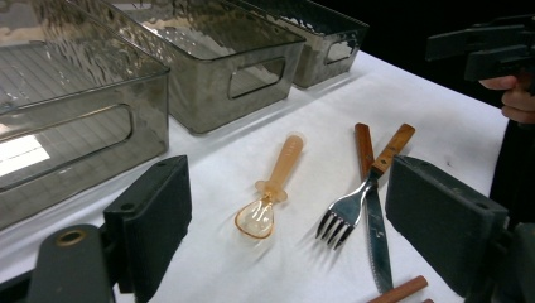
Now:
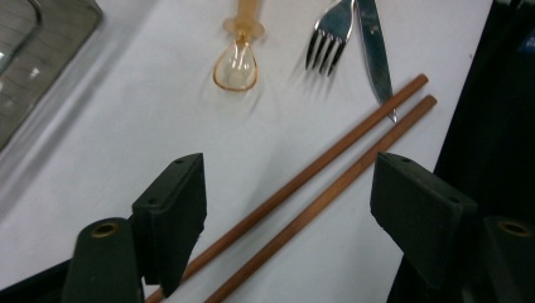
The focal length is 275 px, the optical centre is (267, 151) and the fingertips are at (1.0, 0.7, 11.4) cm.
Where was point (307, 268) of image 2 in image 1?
out of view
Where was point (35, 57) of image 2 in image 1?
[103, 160]
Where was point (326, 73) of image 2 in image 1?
[332, 247]
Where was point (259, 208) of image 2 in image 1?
out of view
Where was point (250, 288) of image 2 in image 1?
out of view
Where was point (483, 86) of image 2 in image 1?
out of view
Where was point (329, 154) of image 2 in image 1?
out of view
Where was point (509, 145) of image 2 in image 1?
out of view
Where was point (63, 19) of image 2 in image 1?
[140, 144]
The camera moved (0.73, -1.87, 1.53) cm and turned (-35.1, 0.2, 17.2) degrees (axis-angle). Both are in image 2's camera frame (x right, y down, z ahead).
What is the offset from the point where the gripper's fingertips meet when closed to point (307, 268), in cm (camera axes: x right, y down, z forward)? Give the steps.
In image 1: out of view, so can't triangulate
Depth ~ 14.8 cm
Right of the camera = (x - centre x) * depth / focal length = (307 - 267) * 14.8 / 275 = 2.2 cm
Down from the camera = (y - centre y) * depth / focal length = (268 - 151) * 14.8 / 275 = 6.3 cm
From the fingertips = (right, down, depth) - fingertips = (2.2, 6.3, 14.8) - (1.0, 0.7, 11.4) = (1.2, 5.6, 3.4) cm
If I closed now, would that point be between the fingertips? no
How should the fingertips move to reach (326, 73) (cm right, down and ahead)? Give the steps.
In image 1: (332, 247)
Lens distortion: small
With the camera's turn undone = (332, 247) rotated by (35.1, -0.2, -17.2) degrees = (331, 52)
Shift in y = 52 - 73 = -21 px
Pixels from centre = 52 - 151 = -99 px
Depth = (focal length * move down - pixels from centre * move ahead) / shift = (275 * (-1.87) - (-99) * 1.53) / (-21) = (-514.25 - (-151.47)) / (-21) = -362.78 / (-21) = 17.3 cm
Right of the camera = (x - centre x) * depth / focal length = (326 - 267) * 17.3 / 275 = 3.7 cm
Down from the camera = (y - centre y) * depth / focal length = (73 - 151) * 17.3 / 275 = -4.9 cm
From the fingertips = (right, down, depth) - fingertips = (3.7, -4.9, 17.3) - (1.0, 0.7, 11.4) = (2.7, -5.6, 5.9) cm
If I closed now, would that point be between the fingertips? no
